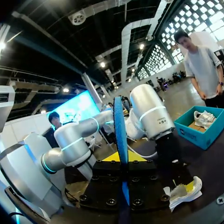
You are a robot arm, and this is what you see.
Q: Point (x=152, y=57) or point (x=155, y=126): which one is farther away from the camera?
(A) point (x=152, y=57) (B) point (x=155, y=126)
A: (A)
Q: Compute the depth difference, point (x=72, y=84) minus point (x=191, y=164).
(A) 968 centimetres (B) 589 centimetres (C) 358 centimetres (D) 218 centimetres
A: (B)
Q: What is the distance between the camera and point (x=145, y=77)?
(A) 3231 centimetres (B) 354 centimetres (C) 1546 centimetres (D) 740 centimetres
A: (D)
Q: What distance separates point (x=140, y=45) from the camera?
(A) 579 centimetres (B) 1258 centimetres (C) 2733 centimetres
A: (A)
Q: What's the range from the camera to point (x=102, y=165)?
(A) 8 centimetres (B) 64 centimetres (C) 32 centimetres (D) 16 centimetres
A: (A)
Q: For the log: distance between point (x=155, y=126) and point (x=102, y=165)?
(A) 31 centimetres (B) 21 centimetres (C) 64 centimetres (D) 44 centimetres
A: (B)
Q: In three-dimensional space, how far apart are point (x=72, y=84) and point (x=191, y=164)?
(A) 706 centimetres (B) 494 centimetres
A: (A)
